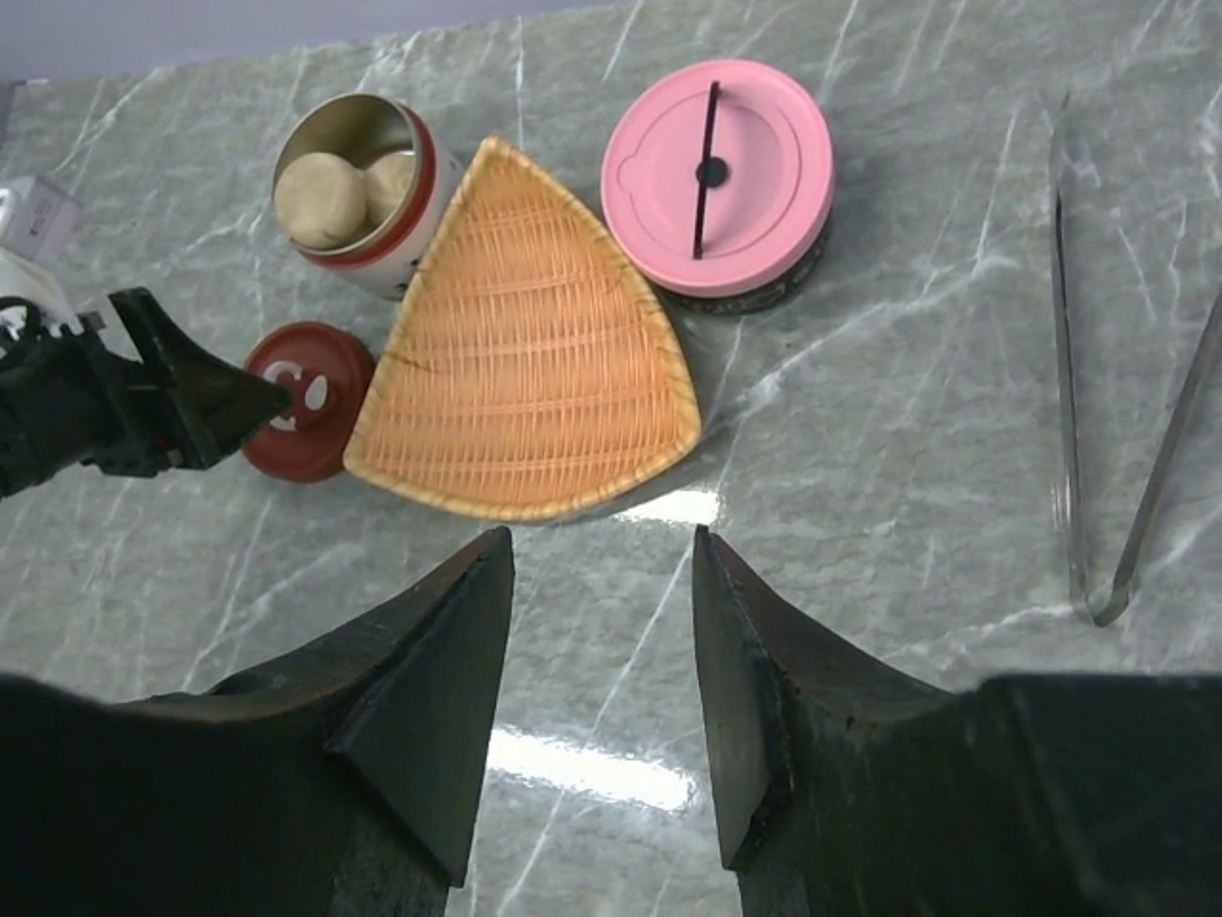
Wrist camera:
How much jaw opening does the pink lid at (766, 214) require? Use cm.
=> 12.0 cm
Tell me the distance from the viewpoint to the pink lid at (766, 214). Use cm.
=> 38.3 cm
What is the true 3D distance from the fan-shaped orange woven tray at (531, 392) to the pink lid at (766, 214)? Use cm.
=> 18.6 cm
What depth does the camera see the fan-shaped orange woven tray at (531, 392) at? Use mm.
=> 484 mm
